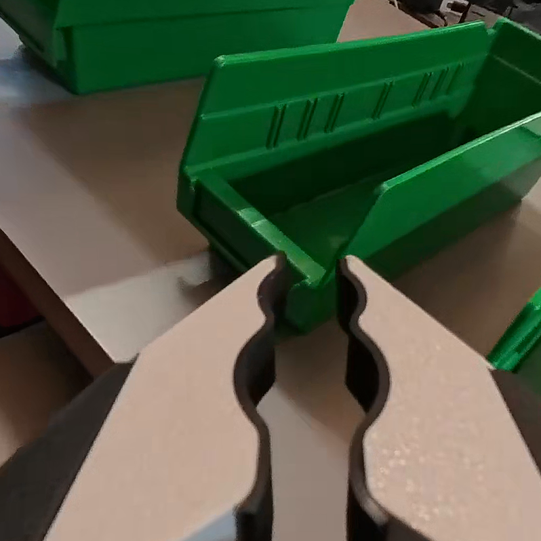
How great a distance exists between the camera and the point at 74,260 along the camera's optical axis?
0.286 metres

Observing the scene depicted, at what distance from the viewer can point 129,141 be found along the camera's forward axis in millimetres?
373

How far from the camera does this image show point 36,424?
1.058ft

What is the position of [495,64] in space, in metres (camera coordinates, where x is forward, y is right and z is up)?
(0.420, 0.176, 0.157)

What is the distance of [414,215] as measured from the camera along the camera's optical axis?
10.18 inches

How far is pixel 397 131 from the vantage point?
387mm

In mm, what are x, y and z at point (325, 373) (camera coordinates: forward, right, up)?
(266, 28, -52)

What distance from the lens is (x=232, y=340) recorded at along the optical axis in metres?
0.100

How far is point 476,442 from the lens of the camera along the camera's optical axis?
2.98 inches

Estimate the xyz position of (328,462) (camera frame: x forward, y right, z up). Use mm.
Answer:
(231, 26, -84)

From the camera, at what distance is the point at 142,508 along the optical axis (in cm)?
7.0

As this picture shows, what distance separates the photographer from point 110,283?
281mm
